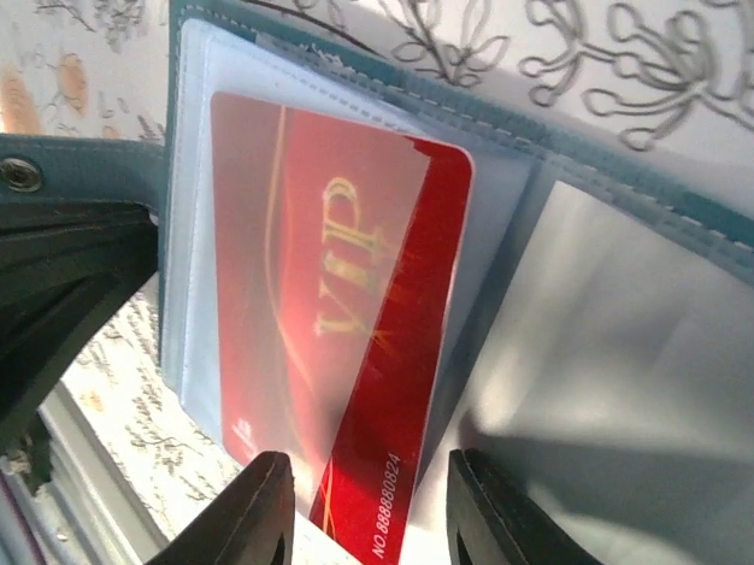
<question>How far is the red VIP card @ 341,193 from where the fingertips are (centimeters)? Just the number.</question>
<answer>5</answer>
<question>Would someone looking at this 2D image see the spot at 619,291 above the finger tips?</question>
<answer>yes</answer>
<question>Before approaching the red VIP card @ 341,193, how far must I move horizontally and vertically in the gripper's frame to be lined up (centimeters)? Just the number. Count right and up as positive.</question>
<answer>[-1, 5]</answer>
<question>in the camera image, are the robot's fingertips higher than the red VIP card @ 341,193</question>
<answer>no</answer>
